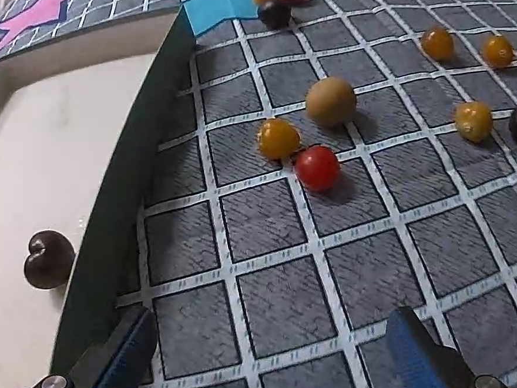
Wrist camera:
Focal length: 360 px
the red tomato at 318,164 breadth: 2.0 centimetres
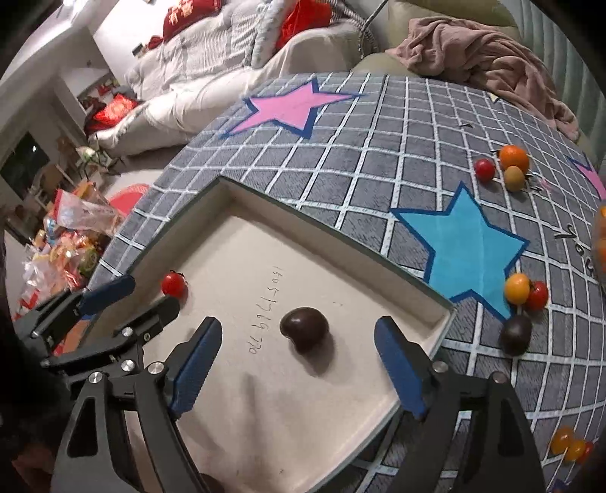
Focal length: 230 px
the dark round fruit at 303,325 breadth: 2.3 centimetres
